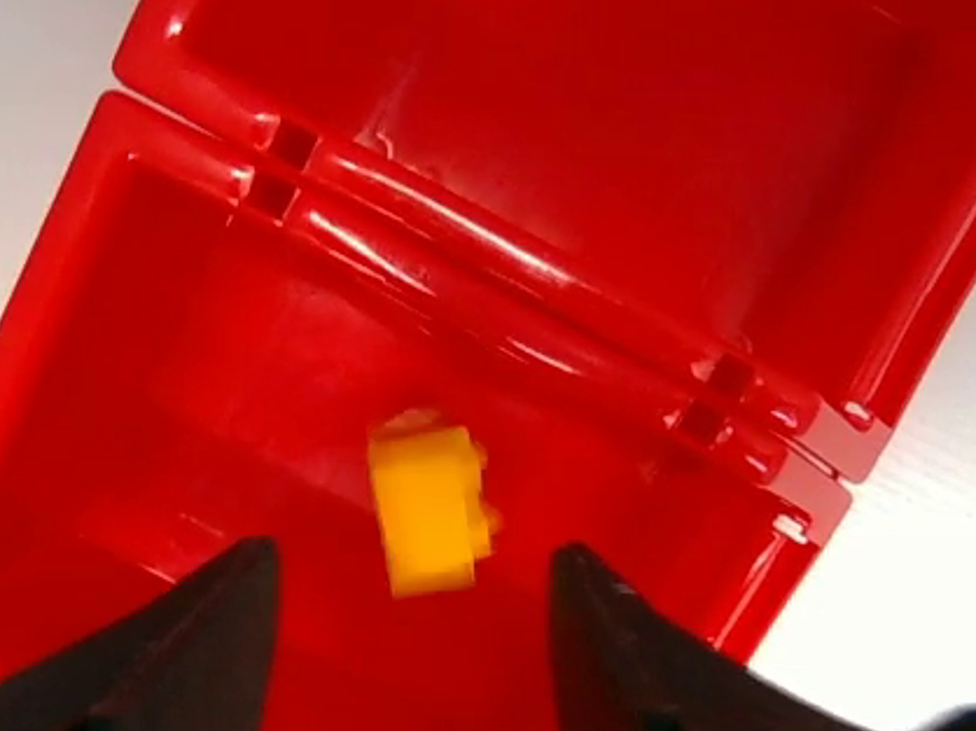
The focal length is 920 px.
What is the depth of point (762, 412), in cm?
16.8
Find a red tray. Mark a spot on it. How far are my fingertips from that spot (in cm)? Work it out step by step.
Where the fingertips would meet: at (407, 559), depth: about 14.9 cm
Red tray: at (640, 183), depth: about 23.3 cm
Ahead = object depth - fingertip depth = 23.3 - 14.9 = 8.4 cm
Right of the fingertips: about 5.6 cm
Down from the fingertips: about -8.6 cm
Distance = sqrt(ahead^2 + right^2 + down^2) = sqrt(8.4^2 + 5.6^2 + (-8.6)^2) = 13.3 cm
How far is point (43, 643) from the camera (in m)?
0.195
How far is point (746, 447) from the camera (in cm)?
16.9
